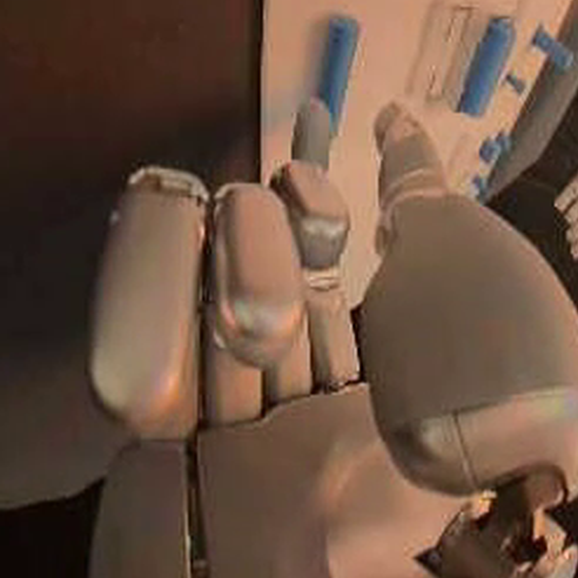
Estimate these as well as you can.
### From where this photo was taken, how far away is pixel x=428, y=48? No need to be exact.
0.15 m.

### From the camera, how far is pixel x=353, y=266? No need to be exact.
0.31 m.

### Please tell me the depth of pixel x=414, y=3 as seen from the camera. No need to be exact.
0.13 m.

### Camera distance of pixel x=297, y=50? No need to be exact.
0.12 m.

